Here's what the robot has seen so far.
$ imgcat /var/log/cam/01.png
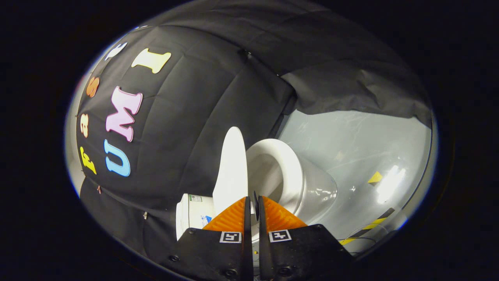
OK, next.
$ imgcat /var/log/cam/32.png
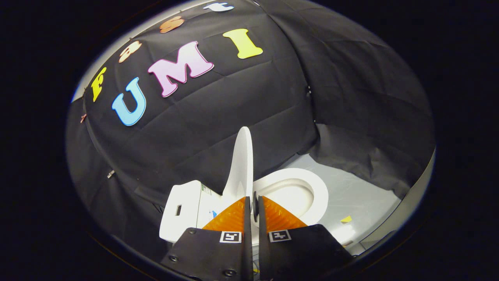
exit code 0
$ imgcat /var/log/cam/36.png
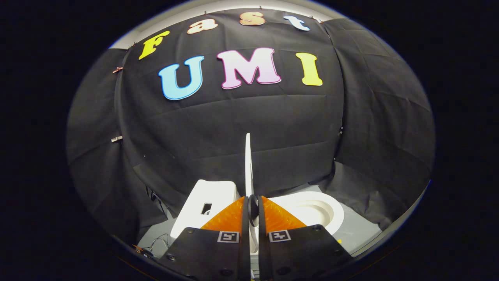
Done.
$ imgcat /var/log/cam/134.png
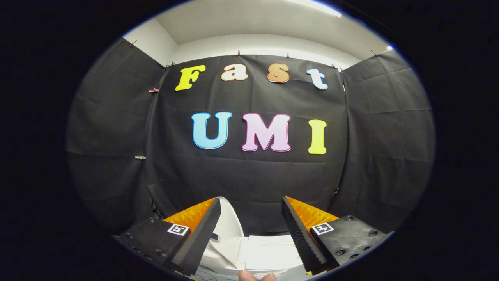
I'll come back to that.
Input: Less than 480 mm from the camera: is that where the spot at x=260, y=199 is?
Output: No.
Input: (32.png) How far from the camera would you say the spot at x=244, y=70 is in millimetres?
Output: 695 mm.
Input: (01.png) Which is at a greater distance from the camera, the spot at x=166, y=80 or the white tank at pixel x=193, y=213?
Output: The spot at x=166, y=80.
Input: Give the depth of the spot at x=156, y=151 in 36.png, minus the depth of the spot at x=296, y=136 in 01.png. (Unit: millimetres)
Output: -296 mm.
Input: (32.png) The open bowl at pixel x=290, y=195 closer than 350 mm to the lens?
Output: No.
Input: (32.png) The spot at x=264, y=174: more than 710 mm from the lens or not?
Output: Yes.
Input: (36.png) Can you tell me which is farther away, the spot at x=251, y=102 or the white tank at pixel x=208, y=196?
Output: The spot at x=251, y=102.
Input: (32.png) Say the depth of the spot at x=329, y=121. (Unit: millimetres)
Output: 1036 mm.
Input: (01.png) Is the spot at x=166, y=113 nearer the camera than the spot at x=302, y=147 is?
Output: Yes.
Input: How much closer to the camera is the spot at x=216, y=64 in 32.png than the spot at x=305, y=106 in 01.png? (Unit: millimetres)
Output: 539 mm.
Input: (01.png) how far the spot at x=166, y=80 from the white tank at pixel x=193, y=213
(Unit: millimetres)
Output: 888 mm.
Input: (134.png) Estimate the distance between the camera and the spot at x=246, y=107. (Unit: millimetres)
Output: 961 mm.
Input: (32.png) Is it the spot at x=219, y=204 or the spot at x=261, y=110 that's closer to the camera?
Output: The spot at x=219, y=204.
